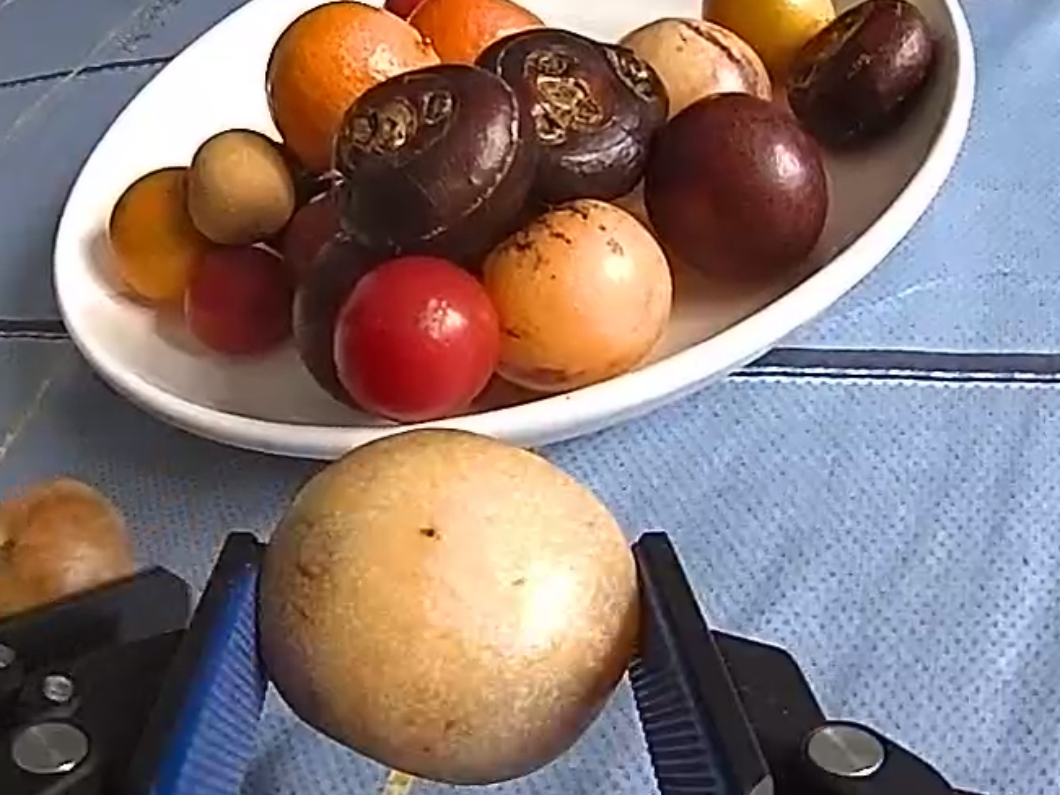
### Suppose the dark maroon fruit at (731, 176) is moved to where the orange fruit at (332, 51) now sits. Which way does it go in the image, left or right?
Left

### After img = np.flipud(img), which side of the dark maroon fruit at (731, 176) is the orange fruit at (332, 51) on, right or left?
Left

